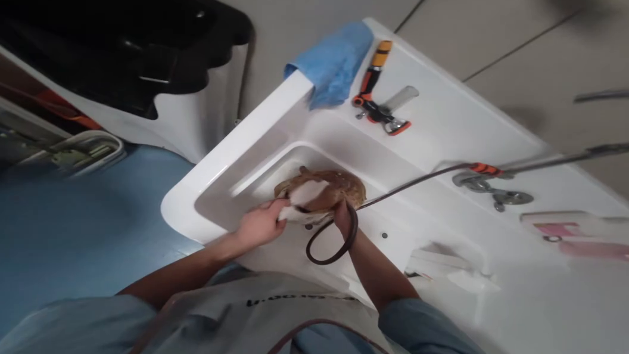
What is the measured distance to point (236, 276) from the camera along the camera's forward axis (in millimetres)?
297

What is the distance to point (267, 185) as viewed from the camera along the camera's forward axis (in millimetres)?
750

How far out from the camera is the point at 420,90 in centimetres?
52.7

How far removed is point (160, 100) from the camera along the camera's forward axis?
23.18 inches

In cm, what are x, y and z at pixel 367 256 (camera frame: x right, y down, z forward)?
(11.3, 22.6, 40.5)

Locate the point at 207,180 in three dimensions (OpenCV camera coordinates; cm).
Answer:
(-22.2, 1.0, 36.3)

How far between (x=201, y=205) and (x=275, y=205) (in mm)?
361

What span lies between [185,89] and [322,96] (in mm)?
458

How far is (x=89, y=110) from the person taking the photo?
0.798m

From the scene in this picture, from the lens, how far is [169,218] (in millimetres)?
331

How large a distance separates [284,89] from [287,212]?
0.335m

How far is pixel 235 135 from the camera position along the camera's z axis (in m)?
0.378

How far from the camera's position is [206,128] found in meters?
0.906

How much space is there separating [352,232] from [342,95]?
0.439 metres

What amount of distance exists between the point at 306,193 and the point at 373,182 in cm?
49.9

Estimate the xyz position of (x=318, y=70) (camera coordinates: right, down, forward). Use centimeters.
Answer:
(0.7, -28.0, 39.1)

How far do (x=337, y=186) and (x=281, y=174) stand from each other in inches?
15.13

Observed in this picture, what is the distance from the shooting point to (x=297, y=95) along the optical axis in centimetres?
38.9
